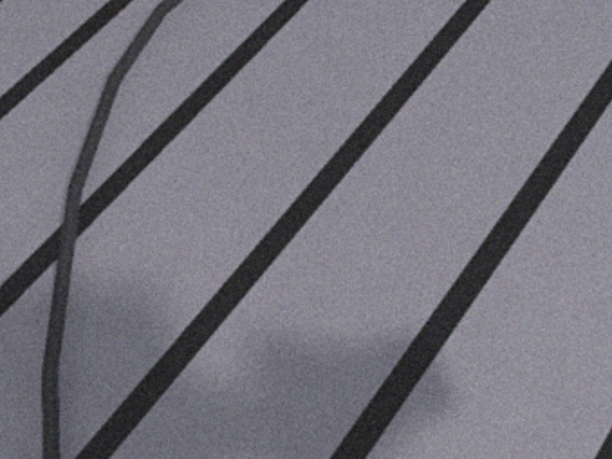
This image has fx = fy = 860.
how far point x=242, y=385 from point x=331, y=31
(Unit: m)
0.121m
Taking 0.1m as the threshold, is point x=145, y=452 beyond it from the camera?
yes
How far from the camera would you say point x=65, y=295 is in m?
0.230m
